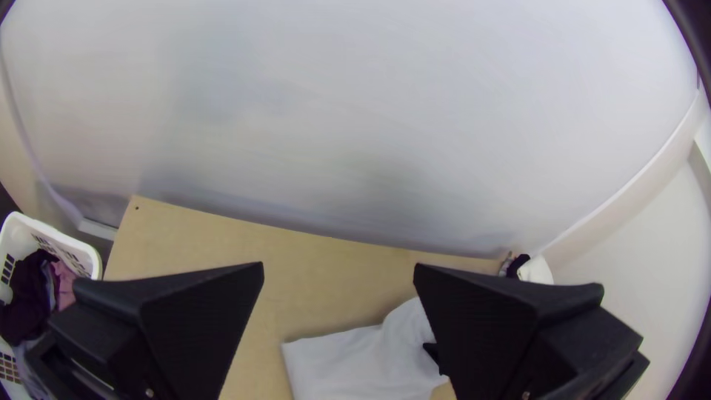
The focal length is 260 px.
depth of the spot at pixel (149, 252)
=> About 356 mm.
What's the distance from my viewpoint to the spot at pixel (329, 157)?
=> Somewhere near 455 mm.
depth from camera for the spot at pixel (347, 361)
=> 387 mm.
Tell me: the spot at pixel (473, 245) or the spot at pixel (209, 78), which is nearer the camera?
=> The spot at pixel (209, 78), I think.
